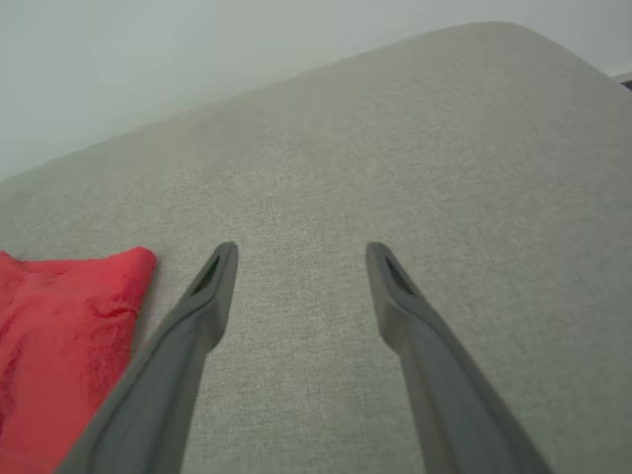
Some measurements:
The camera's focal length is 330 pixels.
Q: Measure the straight-line distance from the garment located at (21, 336) to the spot at (313, 133). Report lengths in millimeters. A rough figure will do. Number only.
A: 288
Q: Please give distance of the spot at (53, 180) from the spot at (63, 305). Report lengths in millimeters. A rough figure will do. Number only.
A: 317
Q: From the spot at (371, 351), how far is the spot at (605, 239)? Report lengths in millimeters. A rough figure will do. Number only.
A: 158
Q: Find the distance between the garment located at (21, 336) and the camera. Report lengths in millimeters. A rough figure will do. Number only.
A: 199
Q: how far away is the spot at (313, 133) from the camera in this shot
Report lengths in millimeters. A rough figure will do. Number only.
A: 322
Q: How far into the scene is the spot at (53, 180), counting from the camera? Report lengths in millimeters. A rough figure will do. Number only.
A: 424
